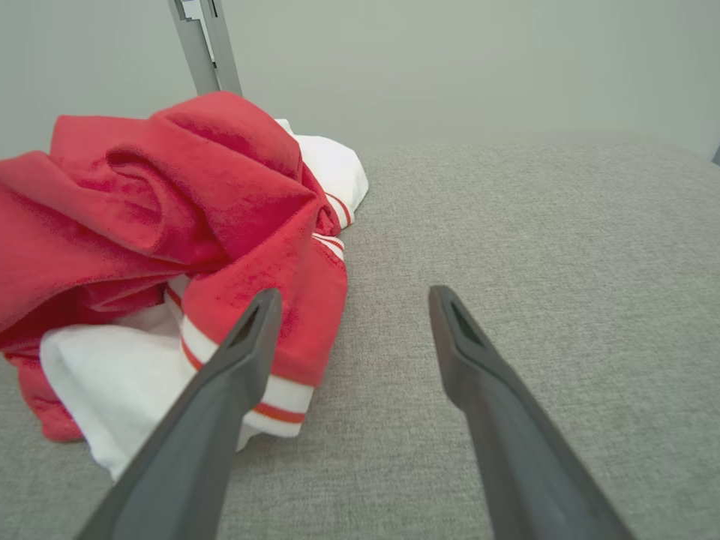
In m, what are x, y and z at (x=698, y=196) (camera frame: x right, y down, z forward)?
(0.255, -0.056, 0.283)

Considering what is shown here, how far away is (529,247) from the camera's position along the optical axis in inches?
9.18

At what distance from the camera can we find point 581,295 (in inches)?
7.93

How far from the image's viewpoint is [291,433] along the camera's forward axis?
0.123 m

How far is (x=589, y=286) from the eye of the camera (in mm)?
208

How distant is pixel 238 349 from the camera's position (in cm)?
8.6

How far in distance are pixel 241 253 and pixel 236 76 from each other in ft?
1.935

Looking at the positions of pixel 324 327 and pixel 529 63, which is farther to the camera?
pixel 529 63

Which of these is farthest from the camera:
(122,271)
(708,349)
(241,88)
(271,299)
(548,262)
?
(241,88)

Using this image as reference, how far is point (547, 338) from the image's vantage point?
181 mm

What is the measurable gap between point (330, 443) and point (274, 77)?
61.4cm

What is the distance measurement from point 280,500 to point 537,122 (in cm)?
75.7

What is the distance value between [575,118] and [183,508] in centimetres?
83.5

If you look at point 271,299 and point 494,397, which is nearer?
point 494,397

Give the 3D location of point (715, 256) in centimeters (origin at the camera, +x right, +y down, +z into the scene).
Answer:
(21.4, -0.8, 22.6)

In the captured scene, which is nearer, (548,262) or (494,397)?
(494,397)

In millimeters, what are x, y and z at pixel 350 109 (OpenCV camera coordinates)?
(-16, -281, 650)

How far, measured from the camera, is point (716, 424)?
149 mm

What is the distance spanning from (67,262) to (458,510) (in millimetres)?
167

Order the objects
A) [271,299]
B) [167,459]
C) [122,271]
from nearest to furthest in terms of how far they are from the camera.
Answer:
[167,459], [271,299], [122,271]

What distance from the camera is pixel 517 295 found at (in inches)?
7.99

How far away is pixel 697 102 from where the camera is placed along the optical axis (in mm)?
695

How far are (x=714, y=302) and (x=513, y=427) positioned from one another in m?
0.207
